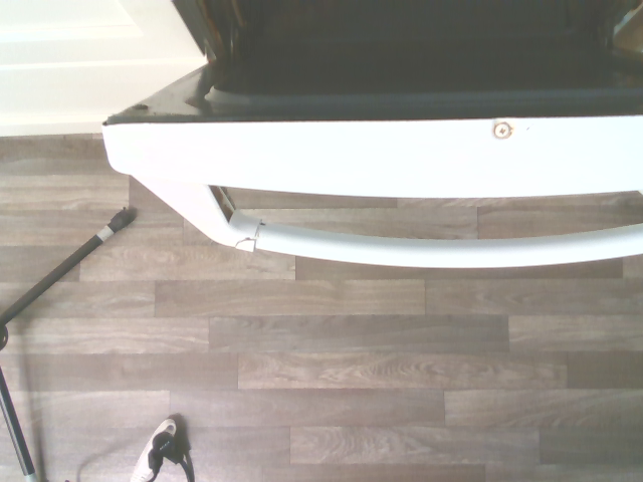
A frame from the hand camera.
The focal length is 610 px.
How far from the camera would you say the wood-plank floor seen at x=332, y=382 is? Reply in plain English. It's about 40.0 in away.
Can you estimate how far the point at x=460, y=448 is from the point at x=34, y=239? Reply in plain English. roughly 31.4 in
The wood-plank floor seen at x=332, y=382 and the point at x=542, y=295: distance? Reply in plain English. Close to 14.8 in.
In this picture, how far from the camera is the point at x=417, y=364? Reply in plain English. 40.0 in from the camera.
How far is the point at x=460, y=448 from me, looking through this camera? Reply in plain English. I'd estimate 39.6 in.
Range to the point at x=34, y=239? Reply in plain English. 41.4 in.
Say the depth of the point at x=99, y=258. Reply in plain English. It's 40.8 in away.
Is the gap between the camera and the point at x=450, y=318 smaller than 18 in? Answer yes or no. no
